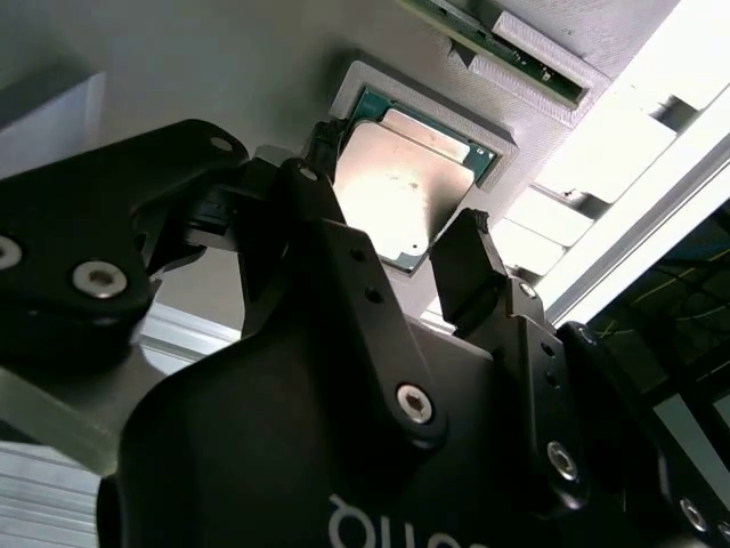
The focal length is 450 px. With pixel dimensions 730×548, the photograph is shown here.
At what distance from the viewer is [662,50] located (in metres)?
0.136

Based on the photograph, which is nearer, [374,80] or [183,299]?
[374,80]

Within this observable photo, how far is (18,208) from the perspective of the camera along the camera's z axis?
2.57 inches

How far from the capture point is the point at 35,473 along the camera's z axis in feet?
1.032

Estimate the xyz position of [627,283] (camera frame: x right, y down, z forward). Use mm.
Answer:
(113, 5, 191)

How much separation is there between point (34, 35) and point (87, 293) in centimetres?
11.9

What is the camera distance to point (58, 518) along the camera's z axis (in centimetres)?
36.4

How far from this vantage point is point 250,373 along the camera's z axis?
68mm

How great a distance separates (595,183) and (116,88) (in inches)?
6.57

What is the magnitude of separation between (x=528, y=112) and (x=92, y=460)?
0.142m

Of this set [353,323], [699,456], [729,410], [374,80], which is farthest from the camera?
[699,456]

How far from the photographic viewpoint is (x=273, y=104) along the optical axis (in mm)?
143

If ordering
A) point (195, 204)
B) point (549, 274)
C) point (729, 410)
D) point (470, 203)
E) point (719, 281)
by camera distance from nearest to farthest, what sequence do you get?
1. point (195, 204)
2. point (470, 203)
3. point (549, 274)
4. point (729, 410)
5. point (719, 281)

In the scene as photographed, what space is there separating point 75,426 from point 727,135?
19.8cm

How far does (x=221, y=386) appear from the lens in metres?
0.064

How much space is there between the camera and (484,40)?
0.110 metres

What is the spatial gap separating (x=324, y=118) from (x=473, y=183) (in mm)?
52

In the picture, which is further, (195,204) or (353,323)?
(195,204)

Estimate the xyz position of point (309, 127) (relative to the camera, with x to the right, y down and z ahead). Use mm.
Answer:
(-17, -47, 148)

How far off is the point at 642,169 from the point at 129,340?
0.562 ft

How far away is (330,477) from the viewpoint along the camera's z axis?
0.061 meters

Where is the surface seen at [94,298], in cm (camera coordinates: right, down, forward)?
(-3.6, 0.4, 6.0)

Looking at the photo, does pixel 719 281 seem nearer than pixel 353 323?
No
